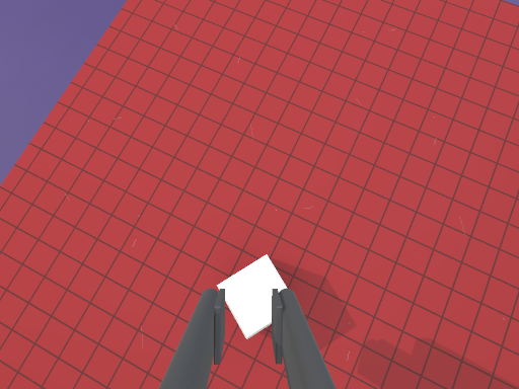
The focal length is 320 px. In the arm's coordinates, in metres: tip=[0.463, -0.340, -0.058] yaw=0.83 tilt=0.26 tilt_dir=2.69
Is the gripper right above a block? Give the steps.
Block: at (252, 295)
Where the gripper would land: (253, 304)
Error right in the picture ≈ 0.000 m
Error up in the picture ≈ 0.005 m
Picture right, in the arm's axes = (cos(yaw), sin(yaw)) = (cos(0.83), sin(0.83)) = (0.675, 0.738)
Picture up, in the arm's axes = (-sin(yaw), cos(yaw)) = (-0.738, 0.675)
Move = error right × picture right + error up × picture up = 0.000 × (0.675, 0.738) + 0.005 × (-0.738, 0.675) = (-0.004, 0.003) m
Target = tip + move = (0.463, -0.340) + (-0.004, 0.003) = (0.459, -0.337) m
Length of the move = √((-0.004)² + 0.003²) = 0.005 m
Lined up (within 0.02 m)? 0.005 < 0.02, so yes
